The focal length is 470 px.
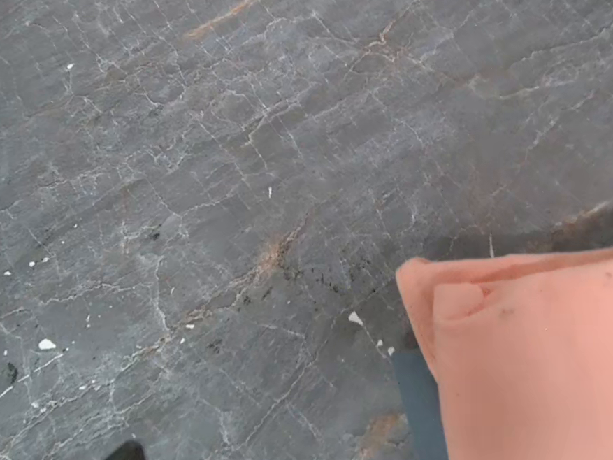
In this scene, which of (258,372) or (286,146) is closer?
(258,372)

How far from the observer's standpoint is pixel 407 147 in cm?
26.8

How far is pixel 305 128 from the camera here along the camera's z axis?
11.34 inches

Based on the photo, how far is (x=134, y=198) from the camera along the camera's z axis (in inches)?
11.66

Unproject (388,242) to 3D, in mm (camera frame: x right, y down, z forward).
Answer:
(45, 6, 251)

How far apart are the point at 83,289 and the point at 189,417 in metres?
0.092

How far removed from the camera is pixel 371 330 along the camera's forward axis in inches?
9.32

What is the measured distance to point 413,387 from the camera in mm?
210

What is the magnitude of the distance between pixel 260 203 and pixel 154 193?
0.065 meters

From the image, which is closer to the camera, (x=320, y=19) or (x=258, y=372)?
(x=258, y=372)

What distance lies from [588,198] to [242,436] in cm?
20.9

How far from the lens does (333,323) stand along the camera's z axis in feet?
0.795

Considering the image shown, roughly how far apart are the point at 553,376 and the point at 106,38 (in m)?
0.344

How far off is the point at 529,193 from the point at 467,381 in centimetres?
12.2

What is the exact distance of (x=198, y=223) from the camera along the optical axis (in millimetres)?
280

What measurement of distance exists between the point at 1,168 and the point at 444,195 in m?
0.272

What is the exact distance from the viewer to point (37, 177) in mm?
317

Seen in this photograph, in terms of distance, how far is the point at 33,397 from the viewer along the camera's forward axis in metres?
0.265

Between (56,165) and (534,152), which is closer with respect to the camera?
(534,152)

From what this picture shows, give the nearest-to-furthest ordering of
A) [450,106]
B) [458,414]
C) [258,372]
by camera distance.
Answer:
[458,414] → [258,372] → [450,106]

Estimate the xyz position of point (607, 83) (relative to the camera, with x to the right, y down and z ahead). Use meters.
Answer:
(0.182, -0.083, 0.253)

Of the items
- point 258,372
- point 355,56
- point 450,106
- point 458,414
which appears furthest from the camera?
point 355,56

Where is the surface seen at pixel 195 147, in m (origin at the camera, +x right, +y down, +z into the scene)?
(-0.065, -0.048, 0.300)
